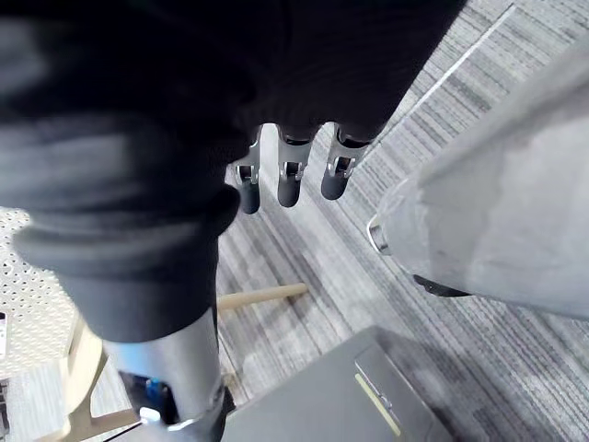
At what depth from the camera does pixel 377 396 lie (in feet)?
1.39

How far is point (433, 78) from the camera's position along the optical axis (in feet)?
1.54

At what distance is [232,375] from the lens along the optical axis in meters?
0.83

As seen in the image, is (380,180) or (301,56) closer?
(301,56)

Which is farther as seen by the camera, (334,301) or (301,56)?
(334,301)

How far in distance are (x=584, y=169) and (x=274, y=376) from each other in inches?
30.14

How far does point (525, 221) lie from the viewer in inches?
3.66

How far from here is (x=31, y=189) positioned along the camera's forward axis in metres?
0.04

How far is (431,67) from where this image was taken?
0.47 m

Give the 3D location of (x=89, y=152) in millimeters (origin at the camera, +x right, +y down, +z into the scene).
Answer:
(-29, -12, 40)

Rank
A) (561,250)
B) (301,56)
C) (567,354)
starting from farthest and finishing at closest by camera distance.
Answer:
1. (567,354)
2. (561,250)
3. (301,56)

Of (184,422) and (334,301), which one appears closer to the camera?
(184,422)

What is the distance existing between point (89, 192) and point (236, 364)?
875 millimetres

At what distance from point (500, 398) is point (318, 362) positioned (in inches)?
11.50

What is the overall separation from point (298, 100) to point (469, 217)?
8.8 cm

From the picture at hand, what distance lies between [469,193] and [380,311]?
47.5 centimetres

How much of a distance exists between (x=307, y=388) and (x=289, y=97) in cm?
38.2

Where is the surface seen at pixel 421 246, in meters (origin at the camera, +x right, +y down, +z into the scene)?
(0.072, 0.007, 0.148)

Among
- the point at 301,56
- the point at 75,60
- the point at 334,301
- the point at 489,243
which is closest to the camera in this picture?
the point at 75,60

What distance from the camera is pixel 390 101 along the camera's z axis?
8.2cm

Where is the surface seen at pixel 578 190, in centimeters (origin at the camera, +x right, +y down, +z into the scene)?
(8.3, -1.2, 7.8)

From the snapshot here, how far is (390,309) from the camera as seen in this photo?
530mm

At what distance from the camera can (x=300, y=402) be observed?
344 mm
